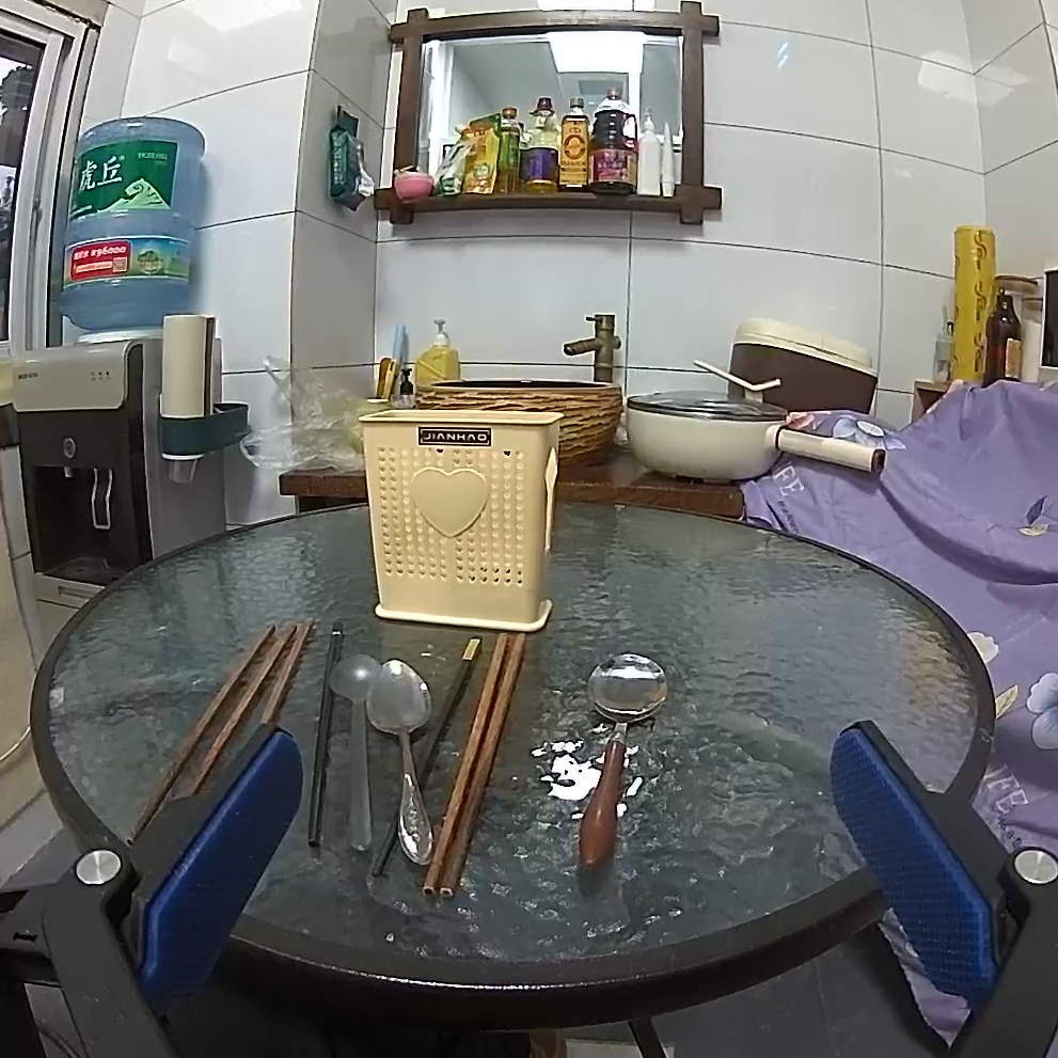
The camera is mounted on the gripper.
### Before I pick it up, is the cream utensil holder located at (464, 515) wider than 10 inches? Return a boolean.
False

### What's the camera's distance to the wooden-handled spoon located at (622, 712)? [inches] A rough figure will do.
14 inches, roughly.

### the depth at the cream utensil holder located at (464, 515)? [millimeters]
About 469 millimeters.

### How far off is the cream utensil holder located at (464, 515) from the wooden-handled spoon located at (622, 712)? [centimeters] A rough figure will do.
Straight line: 19 centimeters.

